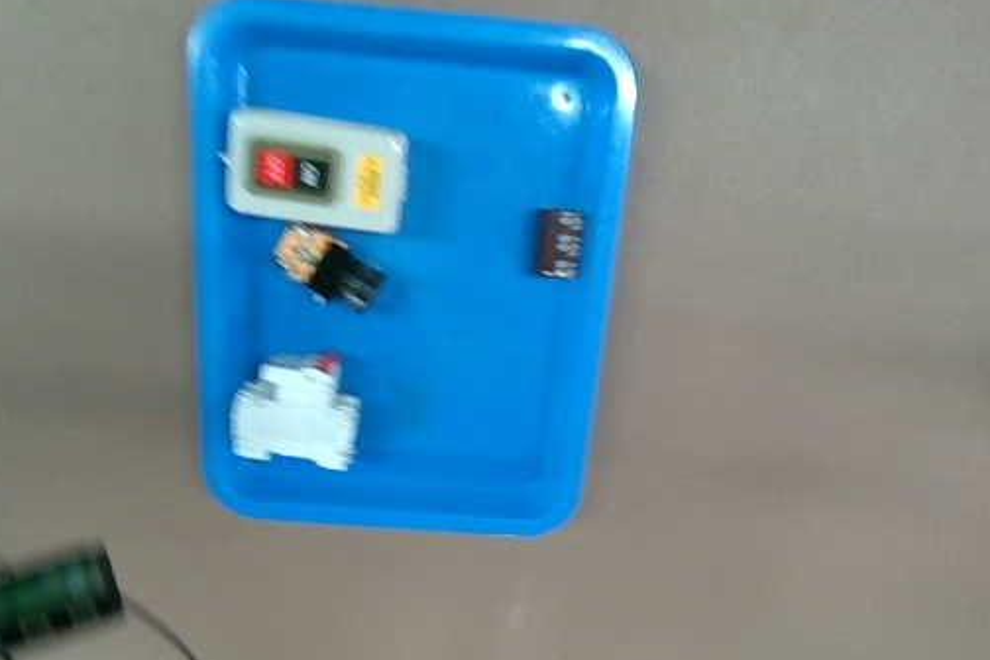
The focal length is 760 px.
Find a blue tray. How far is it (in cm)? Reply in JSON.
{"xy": [472, 360], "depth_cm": 53.7}
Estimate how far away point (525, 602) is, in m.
0.609
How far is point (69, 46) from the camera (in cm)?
45.9
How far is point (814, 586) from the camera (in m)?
0.610
